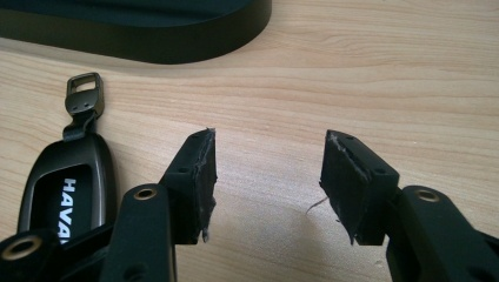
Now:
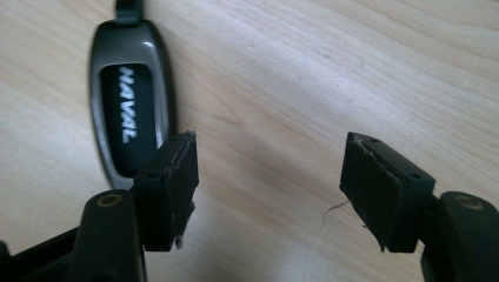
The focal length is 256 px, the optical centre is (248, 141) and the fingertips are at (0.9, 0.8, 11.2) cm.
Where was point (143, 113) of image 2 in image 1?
[81, 216]
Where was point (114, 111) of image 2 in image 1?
[52, 222]
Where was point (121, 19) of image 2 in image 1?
[67, 137]
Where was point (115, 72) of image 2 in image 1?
[59, 184]
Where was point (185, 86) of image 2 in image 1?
[128, 181]
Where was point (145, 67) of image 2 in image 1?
[86, 167]
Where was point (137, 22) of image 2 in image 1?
[82, 137]
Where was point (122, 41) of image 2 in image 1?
[66, 151]
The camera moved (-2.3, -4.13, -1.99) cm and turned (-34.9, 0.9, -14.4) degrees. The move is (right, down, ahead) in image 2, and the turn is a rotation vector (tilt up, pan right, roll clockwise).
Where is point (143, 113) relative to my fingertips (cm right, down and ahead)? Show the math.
Same point in image 1: (81, 216)
Lens distortion: small
Corrected for the turn = (81, 216) rotated by (34.9, -0.9, 14.4) degrees = (71, 7)
Parallax in y = 7 - 113 = -106 px
Pixels from centre = 7 - 141 = -134 px
Depth = (focal length * move down - pixels from centre * move ahead) / parallax = (256 * (-4.13) - (-134) * (-1.99)) / (-106) = (-1057.28 - 266.66) / (-106) = -1323.94 / (-106) = 12.5 cm
Right of the camera = (x - centre x) * depth / focal length = (143 - 248) * 12.5 / 256 = -5.1 cm
Down from the camera = (y - centre y) * depth / focal length = (113 - 141) * 12.5 / 256 = -1.4 cm
From the fingertips = (right, down, depth) - fingertips = (-5.1, -1.4, 12.5) - (0.9, 0.8, 11.2) = (-6.0, -2.2, 1.3) cm
Is that point where the fingertips would close? no
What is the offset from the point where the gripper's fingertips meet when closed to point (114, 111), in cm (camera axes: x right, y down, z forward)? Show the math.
Same point in image 1: (52, 222)
Lens distortion: small
Corrected for the turn = (52, 222) rotated by (34.9, -0.9, 14.4) degrees = (40, 6)
Parallax in y = 6 - 111 = -105 px
Pixels from centre = 6 - 141 = -135 px
Depth = (focal length * move down - pixels from centre * move ahead) / parallax = (256 * (-4.13) - (-135) * (-1.99)) / (-105) = (-1057.28 - 268.65) / (-105) = -1325.93 / (-105) = 12.6 cm
Right of the camera = (x - centre x) * depth / focal length = (114 - 248) * 12.6 / 256 = -6.6 cm
Down from the camera = (y - centre y) * depth / focal length = (111 - 141) * 12.6 / 256 = -1.5 cm
From the fingertips = (right, down, depth) - fingertips = (-6.6, -1.5, 12.6) - (0.9, 0.8, 11.2) = (-7.5, -2.3, 1.4) cm
Is that point where the fingertips would close? no
